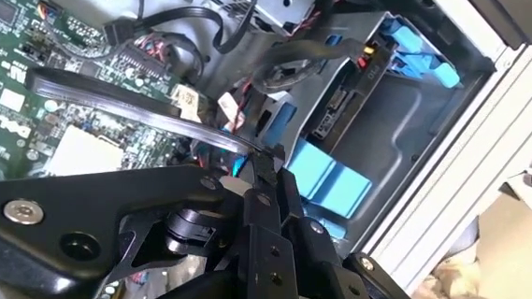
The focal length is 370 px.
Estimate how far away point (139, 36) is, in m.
0.27
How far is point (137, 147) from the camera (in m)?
0.30
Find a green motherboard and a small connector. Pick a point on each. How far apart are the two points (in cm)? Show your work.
Green motherboard: at (21, 127), depth ≈ 27.0 cm
Small connector: at (119, 31), depth ≈ 24.1 cm
Difference across the image ≈ 10.1 cm
Depth difference = 27.0 - 24.1 = 2.9 cm
Total distance = √(difference across the image² + depth difference²) = √(10.1² + 2.9²) = 10.5 cm
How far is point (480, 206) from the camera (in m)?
0.48
